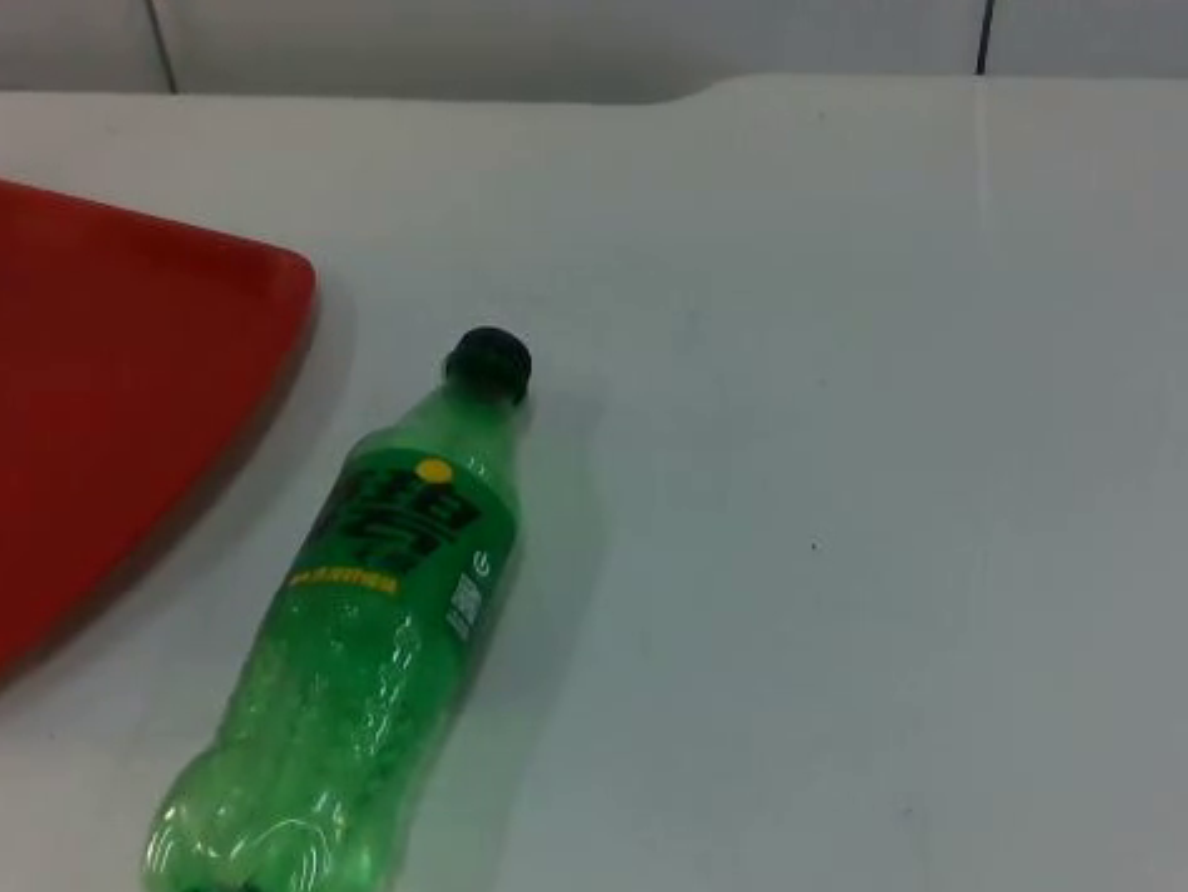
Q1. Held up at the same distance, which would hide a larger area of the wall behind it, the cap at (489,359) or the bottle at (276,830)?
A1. the bottle

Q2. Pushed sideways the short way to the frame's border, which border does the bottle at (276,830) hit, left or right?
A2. left

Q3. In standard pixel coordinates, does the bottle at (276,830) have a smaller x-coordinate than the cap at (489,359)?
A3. yes

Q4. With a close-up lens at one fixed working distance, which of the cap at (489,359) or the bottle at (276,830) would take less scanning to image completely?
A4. the cap

